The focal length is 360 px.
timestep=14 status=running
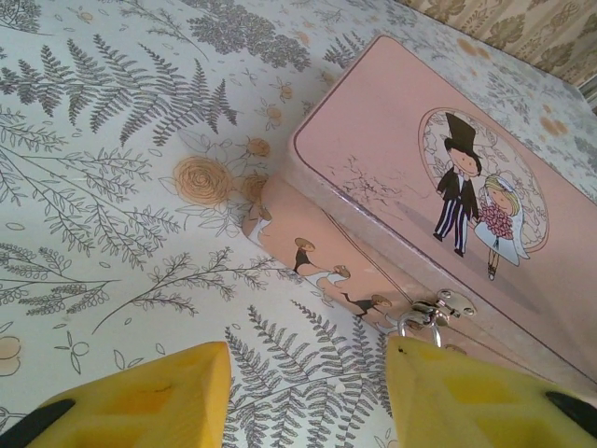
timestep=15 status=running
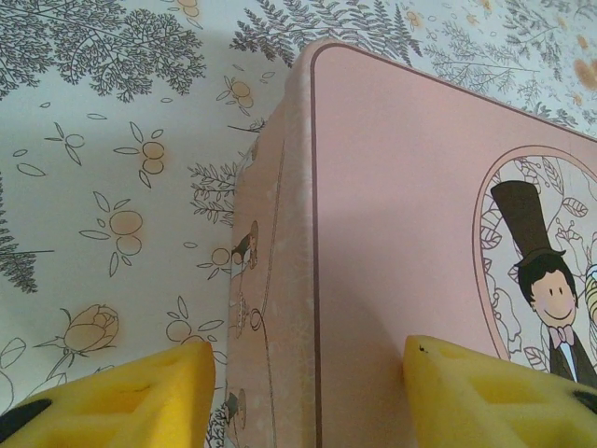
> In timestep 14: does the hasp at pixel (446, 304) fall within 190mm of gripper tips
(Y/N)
Y
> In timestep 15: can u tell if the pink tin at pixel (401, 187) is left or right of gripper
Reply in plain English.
The lateral correction needed for the pink tin at pixel (401, 187) is to the right.
